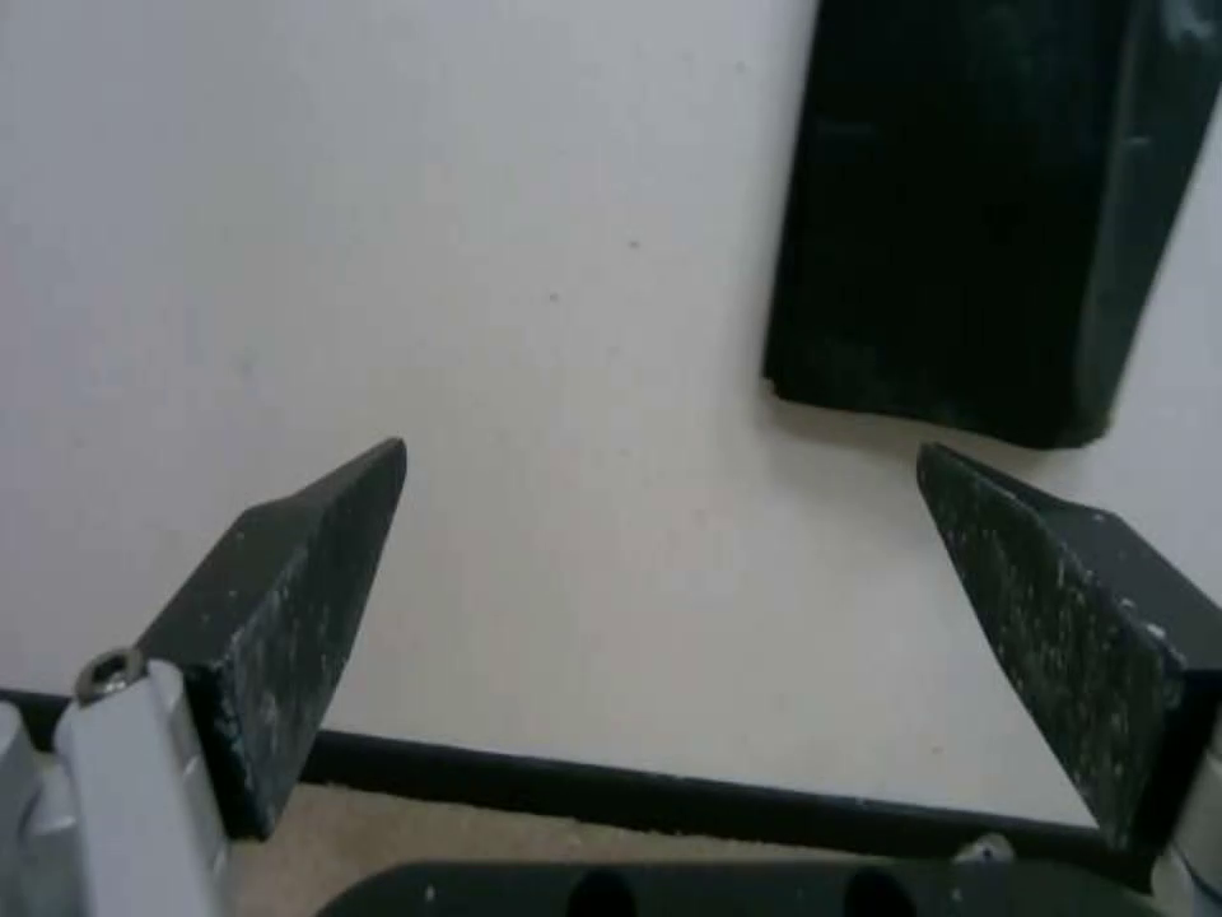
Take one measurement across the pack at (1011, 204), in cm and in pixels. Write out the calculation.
Physical span ≈ 26.8 cm
Opposite edges: (792, 169), (1170, 231)
Apparent span = √((1170 − 792)² + (231 − 169)²) = 383 px
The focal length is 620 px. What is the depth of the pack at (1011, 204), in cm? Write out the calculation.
Distance from the camera = focal length × physical span ÷ apparent span = 620 × 26.8 ÷ 383 = 43.4 cm
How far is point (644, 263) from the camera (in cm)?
48.5
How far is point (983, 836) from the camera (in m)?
0.661
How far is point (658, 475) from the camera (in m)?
0.545
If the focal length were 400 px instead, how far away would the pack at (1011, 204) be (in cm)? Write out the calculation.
Distance from the camera = focal length × physical span ÷ apparent span = 400 × 26.8 ÷ 383 = 28.0 cm
